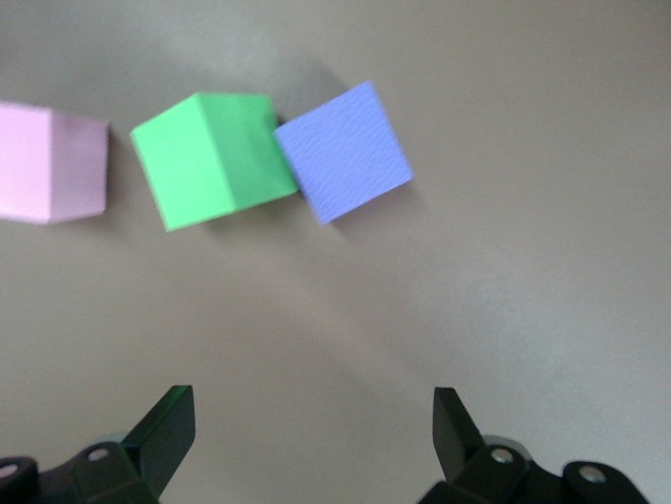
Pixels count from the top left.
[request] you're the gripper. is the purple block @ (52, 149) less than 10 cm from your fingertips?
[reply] no
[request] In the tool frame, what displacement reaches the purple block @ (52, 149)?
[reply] left 15.4 cm, up 11.7 cm, forward 7.7 cm
